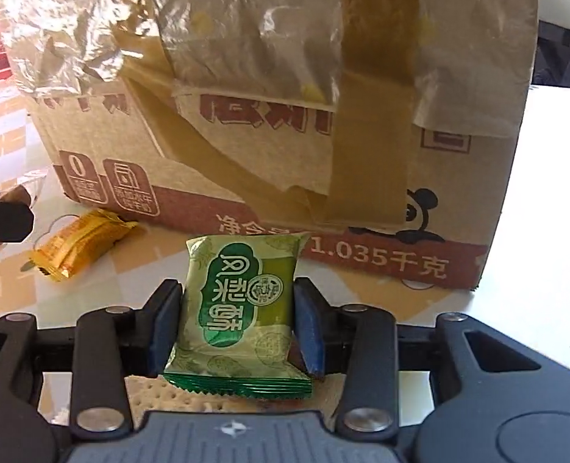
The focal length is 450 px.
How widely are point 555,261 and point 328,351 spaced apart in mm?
203

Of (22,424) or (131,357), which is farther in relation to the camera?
(131,357)

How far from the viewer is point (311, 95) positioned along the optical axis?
17.7 cm

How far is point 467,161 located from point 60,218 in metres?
0.276

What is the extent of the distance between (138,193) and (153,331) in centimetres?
19.2

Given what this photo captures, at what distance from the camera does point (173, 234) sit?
285 millimetres

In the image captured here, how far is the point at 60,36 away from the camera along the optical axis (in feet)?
0.663

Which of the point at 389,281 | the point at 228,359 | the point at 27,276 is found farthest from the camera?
the point at 27,276

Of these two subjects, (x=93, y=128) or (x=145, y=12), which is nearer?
(x=145, y=12)

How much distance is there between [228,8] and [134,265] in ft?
0.549

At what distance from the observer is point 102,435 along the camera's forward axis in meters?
0.055

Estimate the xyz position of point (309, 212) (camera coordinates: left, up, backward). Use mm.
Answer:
(-8, 6, -154)

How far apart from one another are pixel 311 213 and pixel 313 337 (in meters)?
0.059

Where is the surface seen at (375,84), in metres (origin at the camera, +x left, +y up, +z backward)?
(-0.035, 0.054, -0.162)

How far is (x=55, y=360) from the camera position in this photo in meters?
0.082

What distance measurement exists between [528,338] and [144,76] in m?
0.230

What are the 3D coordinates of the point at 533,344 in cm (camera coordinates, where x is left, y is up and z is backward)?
(-12.5, -5.9, -19.9)

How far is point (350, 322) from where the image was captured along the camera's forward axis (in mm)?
99

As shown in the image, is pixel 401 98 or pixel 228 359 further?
pixel 401 98

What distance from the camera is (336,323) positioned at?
4.01 inches

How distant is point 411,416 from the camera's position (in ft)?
0.567

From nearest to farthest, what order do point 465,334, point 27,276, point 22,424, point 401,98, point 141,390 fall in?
point 22,424 → point 465,334 → point 401,98 → point 141,390 → point 27,276

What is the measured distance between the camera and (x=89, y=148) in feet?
0.858
